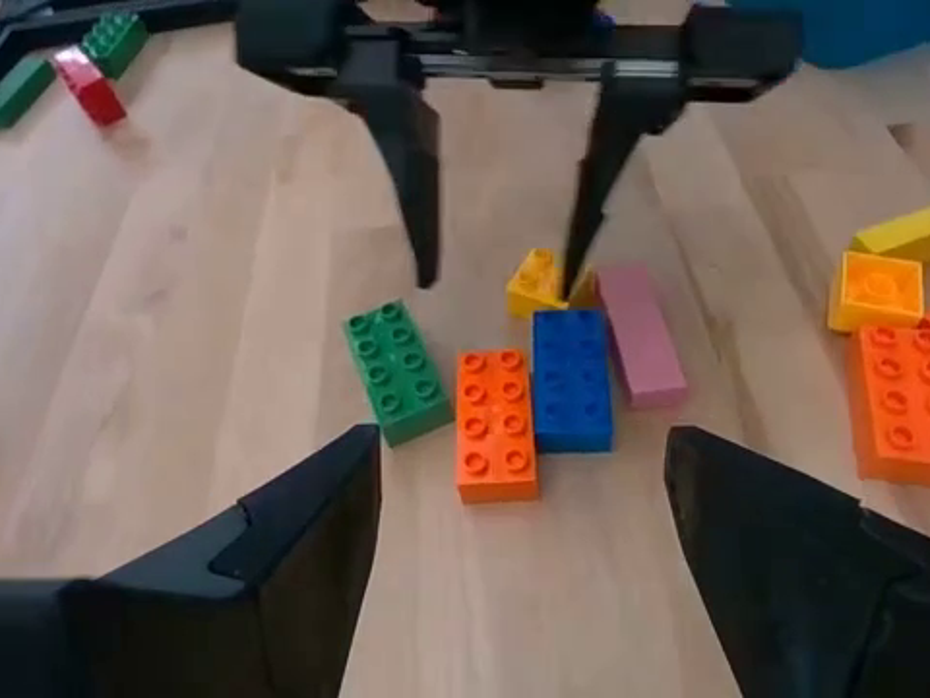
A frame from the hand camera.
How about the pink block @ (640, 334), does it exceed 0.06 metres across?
no
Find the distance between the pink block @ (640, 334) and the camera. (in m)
about 0.285 metres
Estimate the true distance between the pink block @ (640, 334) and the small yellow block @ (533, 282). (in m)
about 0.056 metres
